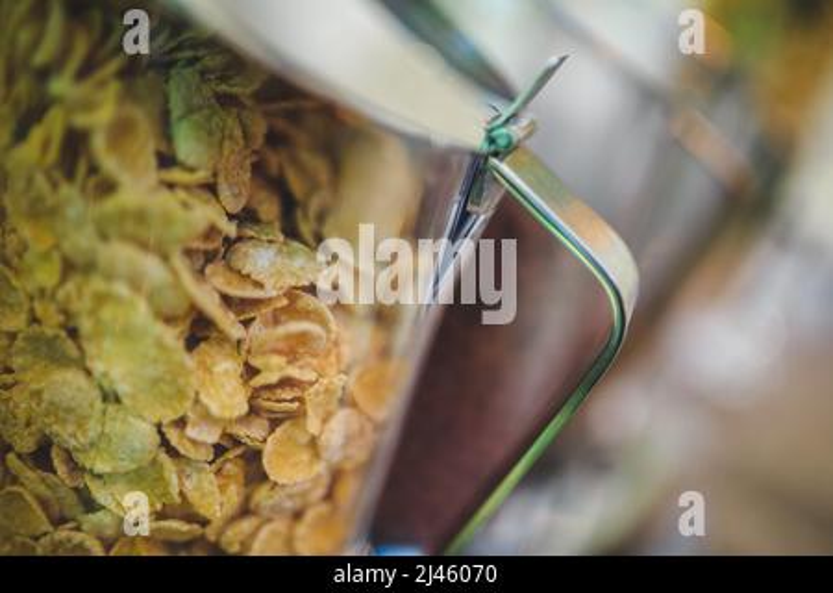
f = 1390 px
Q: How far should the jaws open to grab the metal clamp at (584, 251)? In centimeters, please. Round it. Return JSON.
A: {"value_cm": 4}
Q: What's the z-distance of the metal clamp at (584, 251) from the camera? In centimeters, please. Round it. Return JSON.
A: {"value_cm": 32}
